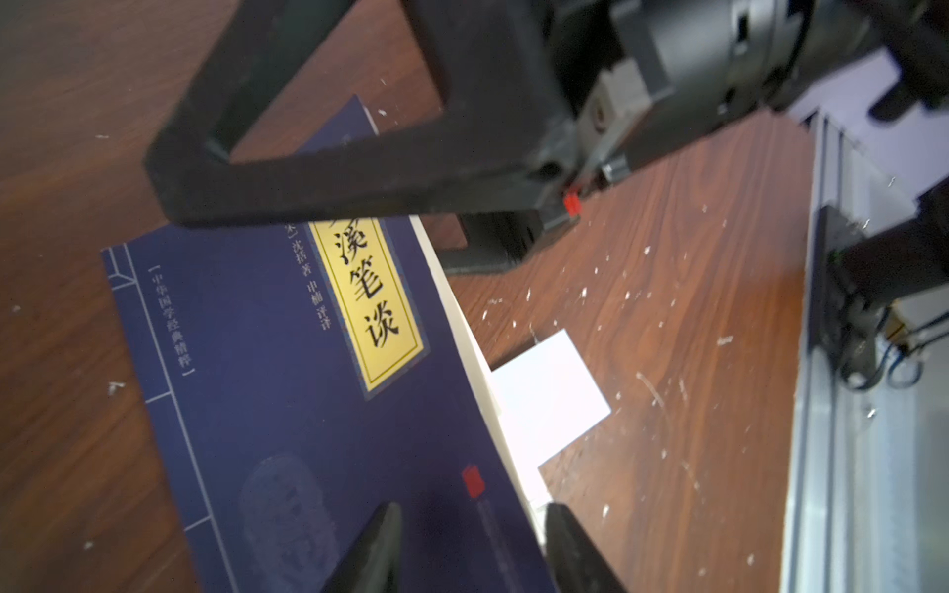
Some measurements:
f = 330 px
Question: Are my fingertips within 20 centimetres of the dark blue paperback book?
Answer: Yep.

